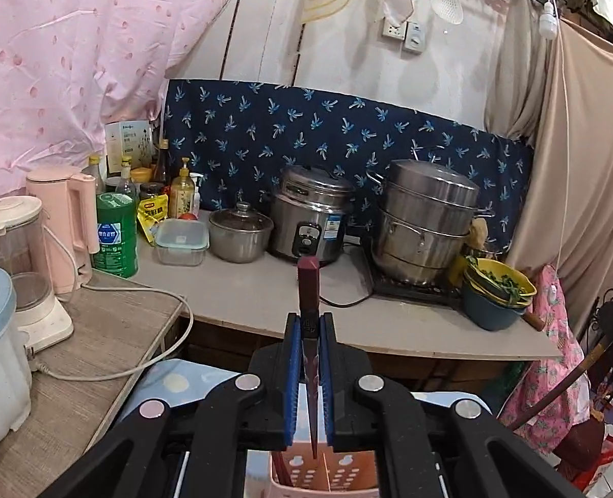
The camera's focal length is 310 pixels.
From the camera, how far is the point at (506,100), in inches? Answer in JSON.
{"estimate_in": 38.3}
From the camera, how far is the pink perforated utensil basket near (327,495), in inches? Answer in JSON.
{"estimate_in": 9.3}
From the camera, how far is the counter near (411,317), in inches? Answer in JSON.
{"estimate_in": 30.6}
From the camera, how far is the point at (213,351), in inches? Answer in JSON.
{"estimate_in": 31.6}
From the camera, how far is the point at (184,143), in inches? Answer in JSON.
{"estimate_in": 42.8}
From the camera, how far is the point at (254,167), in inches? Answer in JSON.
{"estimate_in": 44.2}
